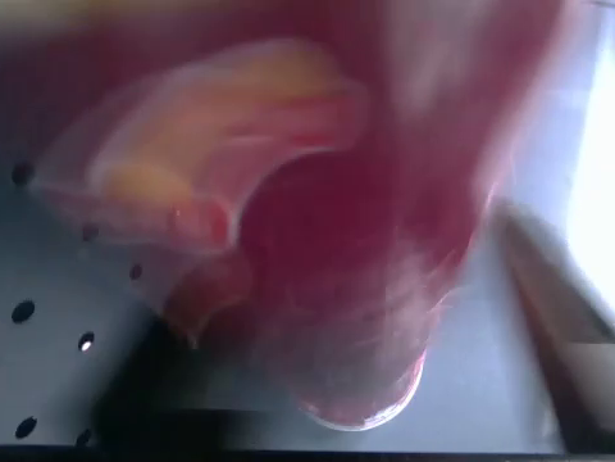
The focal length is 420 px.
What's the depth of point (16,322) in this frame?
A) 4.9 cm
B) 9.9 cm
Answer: B) 9.9 cm
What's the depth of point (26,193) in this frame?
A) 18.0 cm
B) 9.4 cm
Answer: B) 9.4 cm
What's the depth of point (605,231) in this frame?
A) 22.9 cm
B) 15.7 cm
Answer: A) 22.9 cm
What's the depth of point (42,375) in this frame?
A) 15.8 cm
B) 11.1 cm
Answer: B) 11.1 cm
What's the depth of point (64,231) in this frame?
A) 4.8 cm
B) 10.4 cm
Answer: B) 10.4 cm
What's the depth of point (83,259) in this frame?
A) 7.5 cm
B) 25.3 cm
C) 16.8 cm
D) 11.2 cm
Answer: D) 11.2 cm
